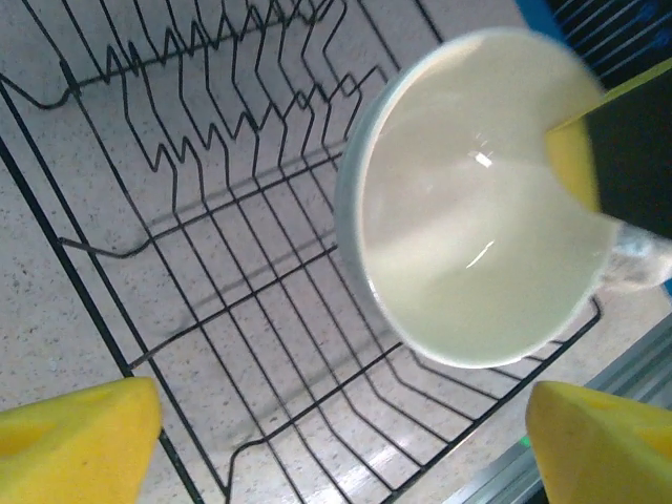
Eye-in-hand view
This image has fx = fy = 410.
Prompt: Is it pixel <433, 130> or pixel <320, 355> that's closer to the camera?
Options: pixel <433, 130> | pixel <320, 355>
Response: pixel <433, 130>

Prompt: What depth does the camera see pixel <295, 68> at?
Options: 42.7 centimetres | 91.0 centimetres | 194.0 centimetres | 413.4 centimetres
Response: 42.7 centimetres

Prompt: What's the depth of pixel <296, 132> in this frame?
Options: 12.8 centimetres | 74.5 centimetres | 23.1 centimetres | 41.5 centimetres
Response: 41.5 centimetres

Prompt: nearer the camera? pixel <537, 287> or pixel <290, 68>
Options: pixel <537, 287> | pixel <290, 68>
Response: pixel <537, 287>

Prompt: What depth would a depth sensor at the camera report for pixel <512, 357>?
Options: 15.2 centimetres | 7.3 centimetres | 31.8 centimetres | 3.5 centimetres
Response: 15.2 centimetres

